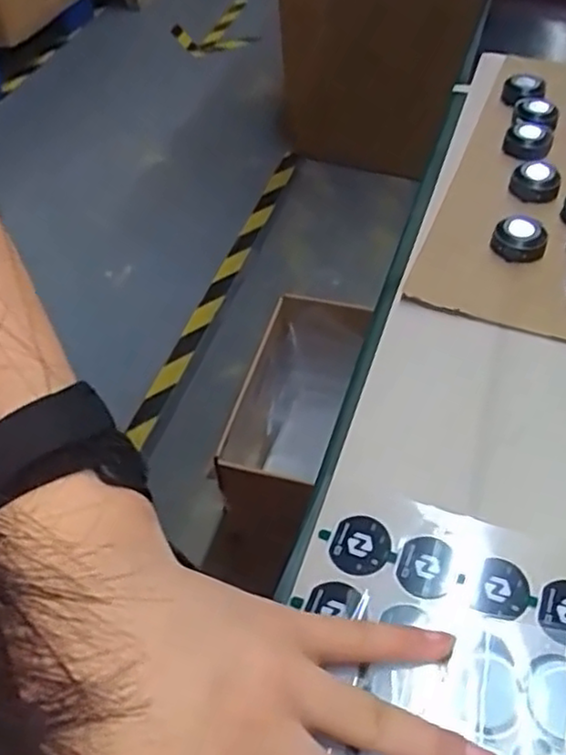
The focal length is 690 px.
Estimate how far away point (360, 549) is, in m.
0.27
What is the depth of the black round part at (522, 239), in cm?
38.2
